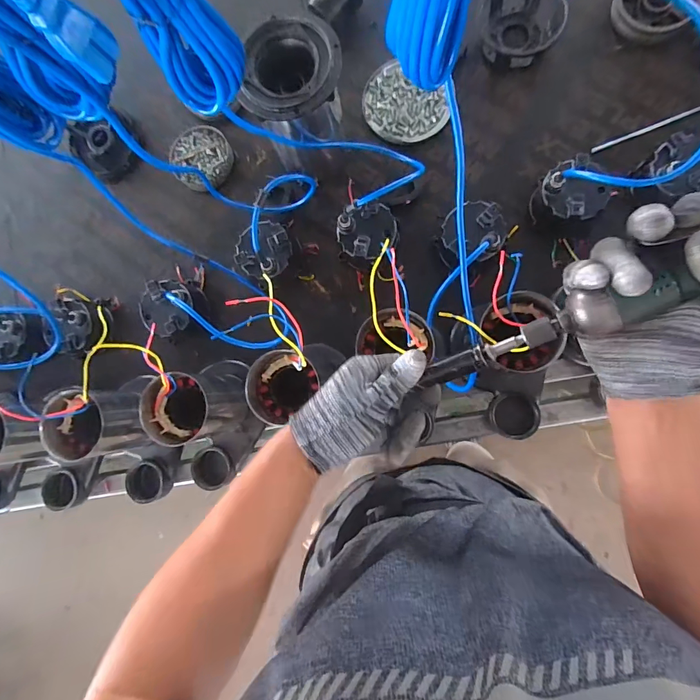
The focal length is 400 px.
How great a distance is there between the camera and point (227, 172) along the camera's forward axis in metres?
0.689

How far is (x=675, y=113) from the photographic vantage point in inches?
23.17

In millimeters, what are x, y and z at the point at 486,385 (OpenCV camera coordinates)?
(203, 53, 596)

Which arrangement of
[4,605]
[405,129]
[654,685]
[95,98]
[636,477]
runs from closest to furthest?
[654,685]
[636,477]
[95,98]
[405,129]
[4,605]

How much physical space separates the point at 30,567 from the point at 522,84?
2057 mm

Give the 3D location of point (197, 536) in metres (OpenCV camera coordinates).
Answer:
(-0.126, 0.154, 0.332)

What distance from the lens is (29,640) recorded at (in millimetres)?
1464

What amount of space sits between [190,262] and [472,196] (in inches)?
19.16

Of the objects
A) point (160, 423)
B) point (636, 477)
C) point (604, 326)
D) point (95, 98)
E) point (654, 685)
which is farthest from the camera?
point (160, 423)

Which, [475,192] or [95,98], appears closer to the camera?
[95,98]

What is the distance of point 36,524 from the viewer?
1.471 meters

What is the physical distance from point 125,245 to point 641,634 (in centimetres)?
82.8

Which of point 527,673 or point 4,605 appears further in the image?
point 4,605

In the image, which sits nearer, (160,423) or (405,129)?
(160,423)

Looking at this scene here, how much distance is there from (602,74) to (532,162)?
177 millimetres

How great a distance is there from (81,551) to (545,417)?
174.0 centimetres

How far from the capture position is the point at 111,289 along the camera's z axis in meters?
0.721

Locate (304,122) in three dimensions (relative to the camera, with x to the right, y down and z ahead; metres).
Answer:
(-0.066, -0.329, 0.580)

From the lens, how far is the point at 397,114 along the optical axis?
0.666m

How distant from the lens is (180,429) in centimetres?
53.9

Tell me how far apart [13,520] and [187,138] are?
1536 mm

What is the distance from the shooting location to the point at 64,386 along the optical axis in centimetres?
64.9

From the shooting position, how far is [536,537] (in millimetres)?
382
